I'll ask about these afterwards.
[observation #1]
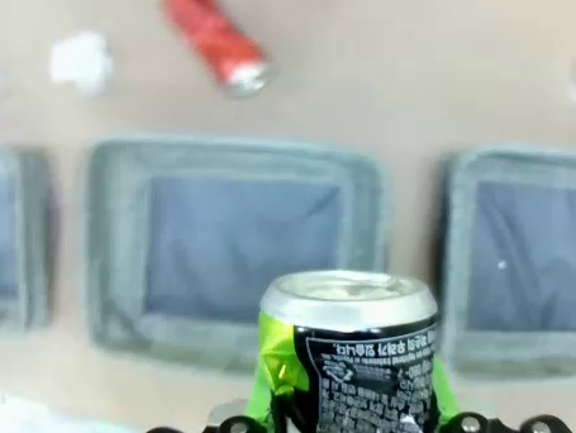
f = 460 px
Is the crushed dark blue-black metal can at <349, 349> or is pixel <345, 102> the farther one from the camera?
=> Pixel <345, 102>
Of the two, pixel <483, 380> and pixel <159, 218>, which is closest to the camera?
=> Pixel <483, 380>
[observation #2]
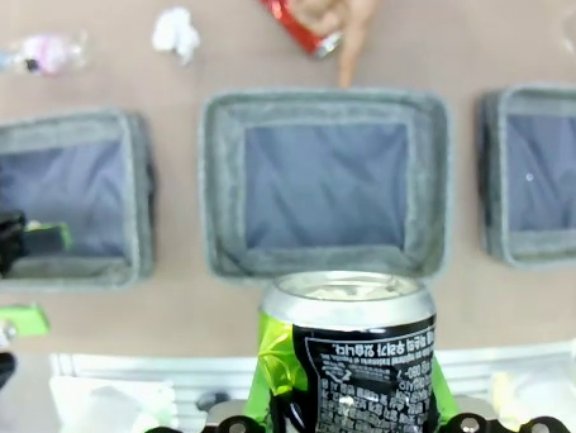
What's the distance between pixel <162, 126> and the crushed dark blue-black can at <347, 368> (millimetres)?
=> ~536 millimeters
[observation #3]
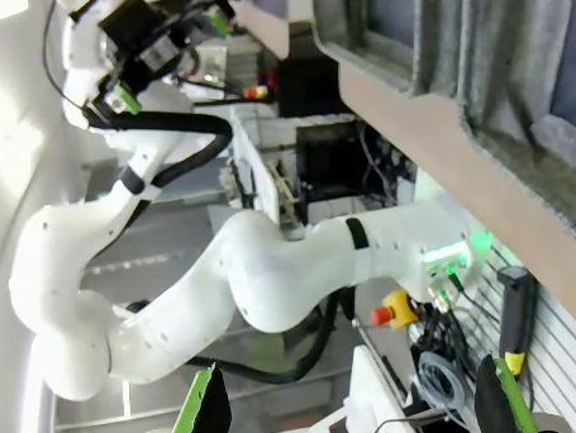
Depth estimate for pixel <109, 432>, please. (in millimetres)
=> ~2747 millimeters
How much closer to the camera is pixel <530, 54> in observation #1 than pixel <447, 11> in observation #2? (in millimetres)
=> 121 millimeters
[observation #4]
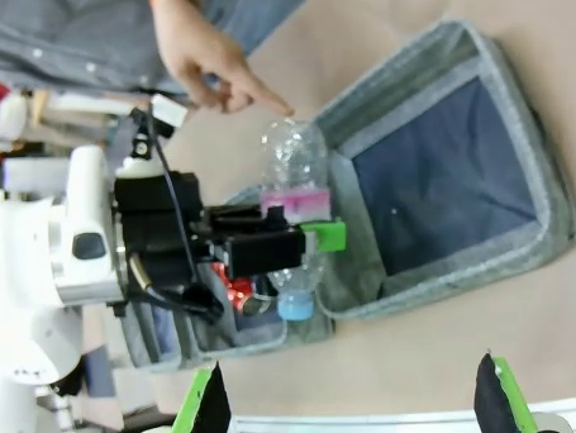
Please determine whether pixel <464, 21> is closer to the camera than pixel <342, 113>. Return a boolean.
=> True
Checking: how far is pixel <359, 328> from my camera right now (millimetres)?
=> ~586 millimeters
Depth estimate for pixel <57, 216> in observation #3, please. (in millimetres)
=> ~583 millimeters
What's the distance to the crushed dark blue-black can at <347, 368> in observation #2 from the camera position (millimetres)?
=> ~114 millimeters
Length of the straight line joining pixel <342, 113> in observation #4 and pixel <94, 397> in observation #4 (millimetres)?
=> ~2139 millimeters
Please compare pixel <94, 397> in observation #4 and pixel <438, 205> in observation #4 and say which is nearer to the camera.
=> Pixel <438, 205> in observation #4
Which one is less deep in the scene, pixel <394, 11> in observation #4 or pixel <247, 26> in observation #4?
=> Pixel <394, 11> in observation #4
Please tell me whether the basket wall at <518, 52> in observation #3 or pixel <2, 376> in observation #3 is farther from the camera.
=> Pixel <2, 376> in observation #3
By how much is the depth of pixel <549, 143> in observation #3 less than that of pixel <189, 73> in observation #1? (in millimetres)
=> 146 millimeters
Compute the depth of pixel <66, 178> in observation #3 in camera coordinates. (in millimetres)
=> ~4832 millimeters
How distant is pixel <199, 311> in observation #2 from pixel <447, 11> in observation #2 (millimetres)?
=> ~531 millimeters
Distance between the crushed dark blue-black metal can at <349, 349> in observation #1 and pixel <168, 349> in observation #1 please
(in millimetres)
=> ~412 millimeters
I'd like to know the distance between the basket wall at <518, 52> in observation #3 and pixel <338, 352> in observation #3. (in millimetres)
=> ~3791 millimeters
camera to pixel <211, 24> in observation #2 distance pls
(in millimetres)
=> ~578 millimeters
